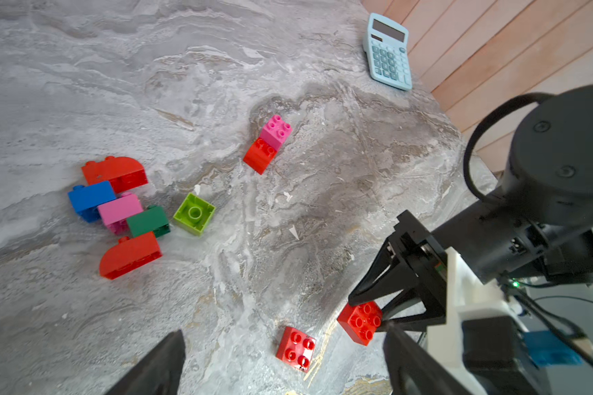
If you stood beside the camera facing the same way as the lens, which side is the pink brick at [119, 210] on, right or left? left
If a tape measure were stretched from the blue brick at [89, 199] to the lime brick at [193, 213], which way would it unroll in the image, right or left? right
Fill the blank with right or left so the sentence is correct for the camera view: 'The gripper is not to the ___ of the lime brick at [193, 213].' left
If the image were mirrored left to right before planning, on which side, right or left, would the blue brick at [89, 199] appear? right
